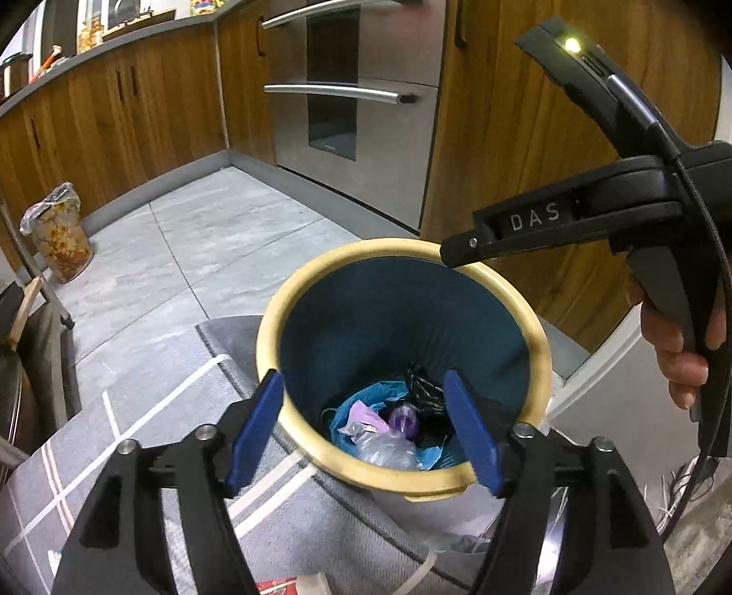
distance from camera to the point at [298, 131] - 720 mm.
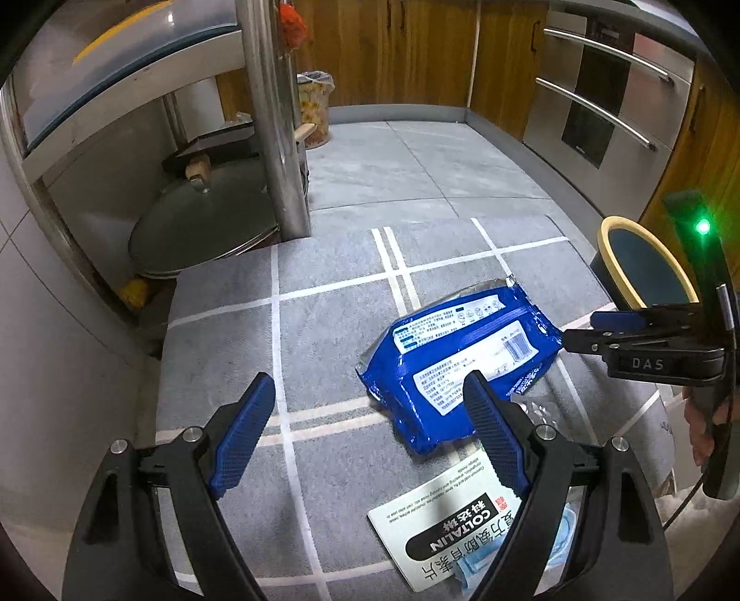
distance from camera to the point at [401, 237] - 314 mm.
